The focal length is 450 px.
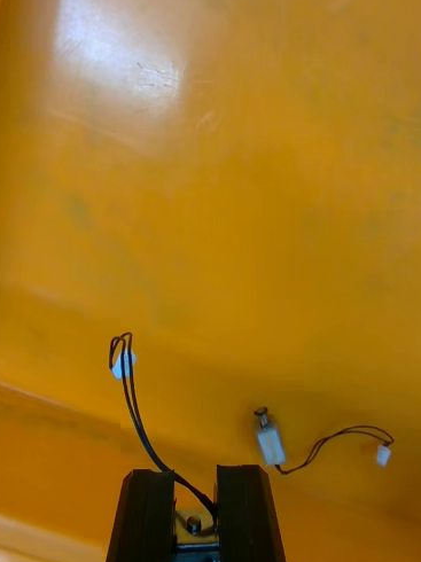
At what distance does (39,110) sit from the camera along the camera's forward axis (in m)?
0.185

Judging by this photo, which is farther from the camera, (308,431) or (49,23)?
(308,431)

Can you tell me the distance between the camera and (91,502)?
188 mm

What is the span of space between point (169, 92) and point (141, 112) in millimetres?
14

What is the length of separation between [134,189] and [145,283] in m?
0.043

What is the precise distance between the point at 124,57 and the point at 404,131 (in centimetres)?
11.9

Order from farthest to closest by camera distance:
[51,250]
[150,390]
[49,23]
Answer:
1. [150,390]
2. [51,250]
3. [49,23]

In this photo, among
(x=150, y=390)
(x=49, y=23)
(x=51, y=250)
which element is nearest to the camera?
(x=49, y=23)

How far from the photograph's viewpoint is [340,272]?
20.6cm

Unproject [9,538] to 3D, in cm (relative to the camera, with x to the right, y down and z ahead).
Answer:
(-7.6, 9.8, 17.1)

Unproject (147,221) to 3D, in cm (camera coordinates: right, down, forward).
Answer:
(-2.8, -2.6, 19.9)

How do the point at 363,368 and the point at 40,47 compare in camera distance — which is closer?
the point at 40,47

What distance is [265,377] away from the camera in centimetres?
22.2

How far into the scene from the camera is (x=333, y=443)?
9.17 inches

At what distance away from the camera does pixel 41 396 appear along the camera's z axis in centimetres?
22.6

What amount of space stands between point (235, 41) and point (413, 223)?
0.108 m

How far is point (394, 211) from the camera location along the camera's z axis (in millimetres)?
197

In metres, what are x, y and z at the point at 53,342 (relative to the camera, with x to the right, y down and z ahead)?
(-0.076, 0.030, 0.217)

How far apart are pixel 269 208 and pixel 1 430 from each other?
0.512ft

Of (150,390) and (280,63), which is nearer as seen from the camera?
(280,63)

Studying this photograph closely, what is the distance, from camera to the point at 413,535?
0.244 meters

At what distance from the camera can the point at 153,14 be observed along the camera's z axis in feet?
0.569

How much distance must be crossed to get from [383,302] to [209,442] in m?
0.111
